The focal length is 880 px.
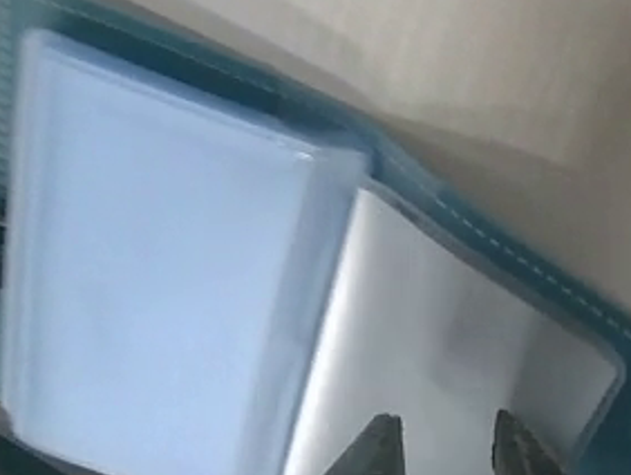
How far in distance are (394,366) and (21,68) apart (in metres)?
0.10

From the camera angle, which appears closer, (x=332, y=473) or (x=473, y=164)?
(x=332, y=473)

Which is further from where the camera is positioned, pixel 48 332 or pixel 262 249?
pixel 48 332

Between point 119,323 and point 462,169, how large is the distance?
7.7 cm

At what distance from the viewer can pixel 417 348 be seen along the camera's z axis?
0.17 metres

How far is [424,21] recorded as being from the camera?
0.15 metres

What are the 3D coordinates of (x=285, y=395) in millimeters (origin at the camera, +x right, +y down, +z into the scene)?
(-6, 33, 182)

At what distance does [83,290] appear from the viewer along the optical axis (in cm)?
18.4

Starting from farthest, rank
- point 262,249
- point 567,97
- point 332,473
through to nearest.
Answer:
point 262,249
point 567,97
point 332,473

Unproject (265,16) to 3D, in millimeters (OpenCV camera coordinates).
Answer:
(-8, -40, 169)

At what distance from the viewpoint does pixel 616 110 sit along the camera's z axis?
0.467ft

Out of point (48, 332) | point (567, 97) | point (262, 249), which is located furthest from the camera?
point (48, 332)

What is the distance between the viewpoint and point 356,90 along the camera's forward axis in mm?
165

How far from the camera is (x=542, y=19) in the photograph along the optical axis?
5.63 inches

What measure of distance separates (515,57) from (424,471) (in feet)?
0.26

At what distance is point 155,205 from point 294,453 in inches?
2.43

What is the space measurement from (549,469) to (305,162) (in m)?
0.07

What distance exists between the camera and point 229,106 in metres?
0.16

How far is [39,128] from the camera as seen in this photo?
0.567 feet

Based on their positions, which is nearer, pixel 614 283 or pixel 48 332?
pixel 614 283

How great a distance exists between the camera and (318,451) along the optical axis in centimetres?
18.7

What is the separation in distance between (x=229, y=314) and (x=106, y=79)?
1.89 inches

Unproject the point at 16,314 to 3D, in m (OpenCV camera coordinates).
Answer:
(-0.061, 0.017, 0.193)
